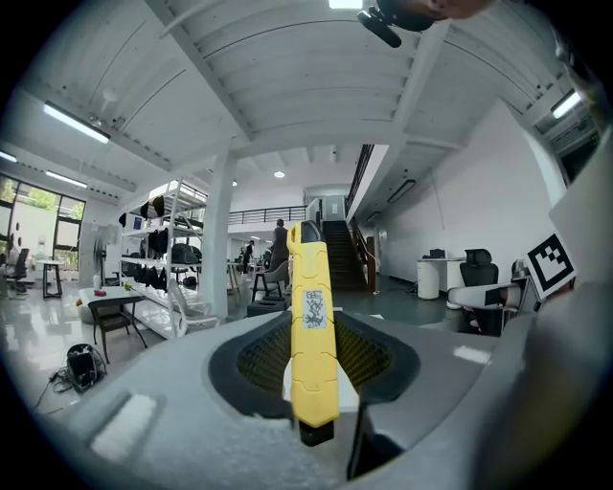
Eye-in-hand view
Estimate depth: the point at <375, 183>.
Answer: 9.1 feet
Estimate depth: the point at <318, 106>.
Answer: 4.5 feet
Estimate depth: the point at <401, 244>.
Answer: 12.7 feet
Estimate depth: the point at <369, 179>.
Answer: 9.3 feet
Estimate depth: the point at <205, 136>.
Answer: 5.3 feet
